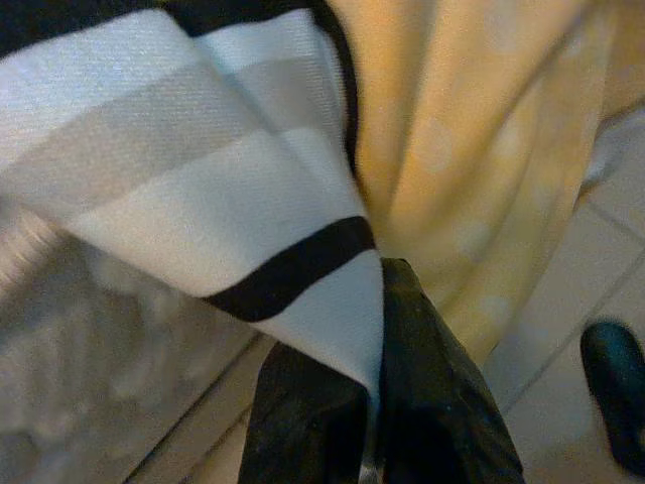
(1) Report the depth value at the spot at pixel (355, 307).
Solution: Approx. 6.3 cm.
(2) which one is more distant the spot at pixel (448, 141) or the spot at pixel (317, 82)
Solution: The spot at pixel (448, 141).
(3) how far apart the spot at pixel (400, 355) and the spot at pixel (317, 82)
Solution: Approx. 4.9 cm.
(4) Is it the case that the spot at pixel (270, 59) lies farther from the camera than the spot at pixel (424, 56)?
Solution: No.
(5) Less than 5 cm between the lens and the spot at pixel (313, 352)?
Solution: No.
